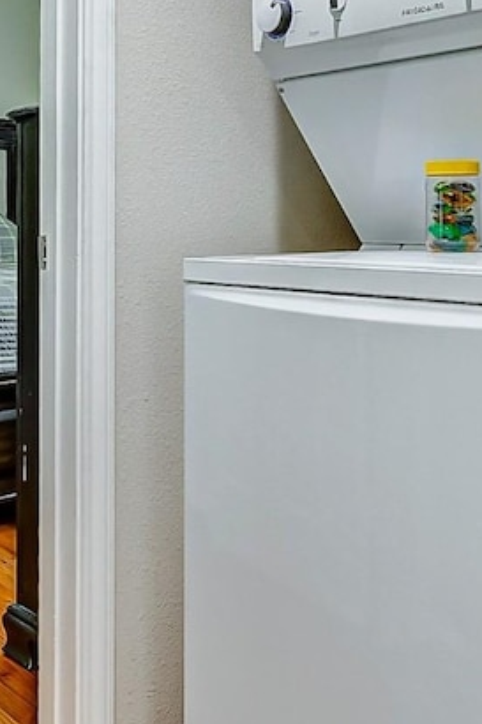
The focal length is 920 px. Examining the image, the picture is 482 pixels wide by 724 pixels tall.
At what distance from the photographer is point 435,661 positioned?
42.6 inches

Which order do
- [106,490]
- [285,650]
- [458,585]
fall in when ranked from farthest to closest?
1. [106,490]
2. [285,650]
3. [458,585]

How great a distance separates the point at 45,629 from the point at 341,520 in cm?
66

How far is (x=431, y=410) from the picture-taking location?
3.41 feet

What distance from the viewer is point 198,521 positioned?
1386mm

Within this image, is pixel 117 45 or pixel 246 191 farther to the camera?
pixel 246 191

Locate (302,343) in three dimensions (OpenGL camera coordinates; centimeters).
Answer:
(8, 3, -117)

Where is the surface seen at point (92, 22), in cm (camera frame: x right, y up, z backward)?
(-24, 54, -139)

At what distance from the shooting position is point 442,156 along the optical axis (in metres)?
1.36

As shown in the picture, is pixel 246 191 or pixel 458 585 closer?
pixel 458 585

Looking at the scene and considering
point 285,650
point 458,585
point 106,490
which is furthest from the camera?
point 106,490

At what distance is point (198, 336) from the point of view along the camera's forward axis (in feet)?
4.41

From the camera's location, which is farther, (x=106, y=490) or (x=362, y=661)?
(x=106, y=490)

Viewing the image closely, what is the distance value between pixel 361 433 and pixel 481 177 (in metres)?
0.46

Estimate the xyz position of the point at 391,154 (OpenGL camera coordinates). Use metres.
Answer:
(0.24, 0.33, -1.44)

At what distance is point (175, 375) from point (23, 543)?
2.61 feet

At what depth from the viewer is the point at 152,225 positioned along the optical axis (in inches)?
60.3

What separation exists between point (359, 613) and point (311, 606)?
0.08 meters

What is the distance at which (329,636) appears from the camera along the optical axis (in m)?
1.20

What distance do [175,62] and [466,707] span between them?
105 cm

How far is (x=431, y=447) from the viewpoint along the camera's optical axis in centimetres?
104

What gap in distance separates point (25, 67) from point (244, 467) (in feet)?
15.8

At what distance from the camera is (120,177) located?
1471 mm
